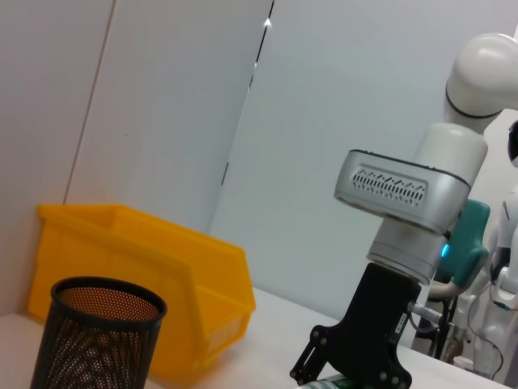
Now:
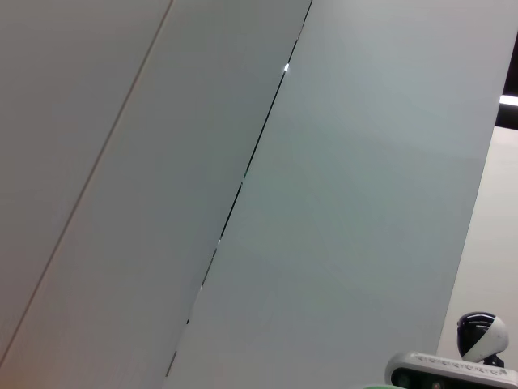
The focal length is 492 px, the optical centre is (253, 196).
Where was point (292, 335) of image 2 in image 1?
[335, 139]
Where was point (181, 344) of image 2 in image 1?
[232, 156]
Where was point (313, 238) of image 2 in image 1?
[355, 41]
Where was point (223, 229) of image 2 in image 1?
[262, 41]
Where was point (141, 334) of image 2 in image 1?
[193, 144]
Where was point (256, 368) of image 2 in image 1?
[302, 171]
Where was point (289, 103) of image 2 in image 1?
out of view
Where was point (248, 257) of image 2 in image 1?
[288, 67]
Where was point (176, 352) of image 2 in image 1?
[228, 162]
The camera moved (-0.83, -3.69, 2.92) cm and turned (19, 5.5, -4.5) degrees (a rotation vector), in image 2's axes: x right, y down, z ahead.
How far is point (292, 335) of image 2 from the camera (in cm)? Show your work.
Match in image 1: (335, 139)
Lens distortion: small
Corrected for the turn = (335, 139) rotated by (-19, -5.5, 4.5) degrees = (286, 309)
Shift in y = 309 − 335 = -26 px
Pixels from centre = 309 − 196 = 113 px
Depth = (focal length × move down − pixels from centre × move ahead) / shift = (492 × (-3.69) − 113 × 2.92) / (-26) = (-1815.48 − 329.96) / (-26) = -2145.44 / (-26) = 82.5 cm
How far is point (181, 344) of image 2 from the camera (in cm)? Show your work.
Match in image 1: (232, 156)
Lens distortion: small
Corrected for the turn = (232, 156) rotated by (-19, -5.5, 4.5) degrees = (179, 319)
Shift in y = 319 − 344 = -25 px
Pixels from centre = 319 − 196 = 123 px
Depth = (focal length × move down − pixels from centre × move ahead) / shift = (492 × (-3.69) − 123 × 2.92) / (-25) = (-1815.48 − 359.16) / (-25) = -2174.64 / (-25) = 87.0 cm
